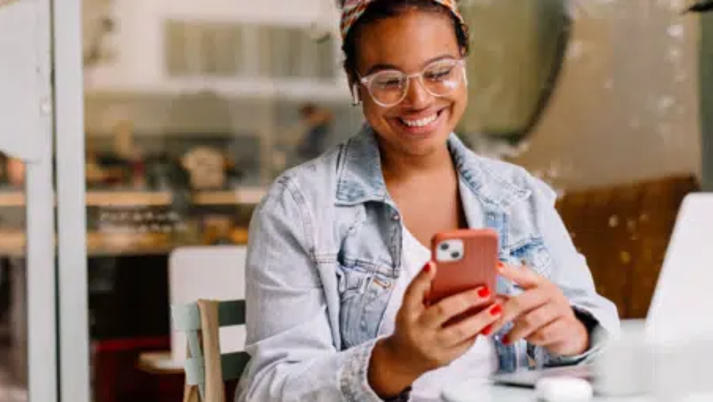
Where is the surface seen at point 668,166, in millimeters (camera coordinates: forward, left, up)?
(3934, -1104, 123)

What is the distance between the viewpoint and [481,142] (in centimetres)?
476

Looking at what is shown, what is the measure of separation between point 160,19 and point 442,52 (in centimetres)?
347

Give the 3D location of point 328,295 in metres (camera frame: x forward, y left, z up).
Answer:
(1.95, 0.05, -0.17)

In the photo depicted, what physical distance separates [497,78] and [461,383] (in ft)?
10.4

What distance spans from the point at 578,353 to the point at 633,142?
2319 mm

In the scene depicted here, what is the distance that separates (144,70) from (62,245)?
8.82 ft

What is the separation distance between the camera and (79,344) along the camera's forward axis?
9.11 ft

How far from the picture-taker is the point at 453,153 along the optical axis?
87.6 inches

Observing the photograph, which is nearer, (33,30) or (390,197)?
(390,197)

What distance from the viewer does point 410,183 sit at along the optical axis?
2.16m

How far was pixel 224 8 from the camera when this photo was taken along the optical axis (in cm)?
538

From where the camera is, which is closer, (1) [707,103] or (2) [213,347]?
(2) [213,347]

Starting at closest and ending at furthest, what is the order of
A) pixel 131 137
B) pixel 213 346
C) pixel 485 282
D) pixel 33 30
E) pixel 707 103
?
pixel 485 282 < pixel 213 346 < pixel 33 30 < pixel 707 103 < pixel 131 137

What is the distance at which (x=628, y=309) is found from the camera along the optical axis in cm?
371

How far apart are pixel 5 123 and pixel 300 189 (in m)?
1.04

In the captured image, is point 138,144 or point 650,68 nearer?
point 650,68

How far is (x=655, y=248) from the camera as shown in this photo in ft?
12.3

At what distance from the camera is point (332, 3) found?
5132 mm

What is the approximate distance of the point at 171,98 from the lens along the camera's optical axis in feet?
18.0

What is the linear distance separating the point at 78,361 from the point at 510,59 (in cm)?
262

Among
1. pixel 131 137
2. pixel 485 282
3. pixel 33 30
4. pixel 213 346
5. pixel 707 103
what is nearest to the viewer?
pixel 485 282

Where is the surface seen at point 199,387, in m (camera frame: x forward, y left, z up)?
(2.05, 0.29, -0.35)
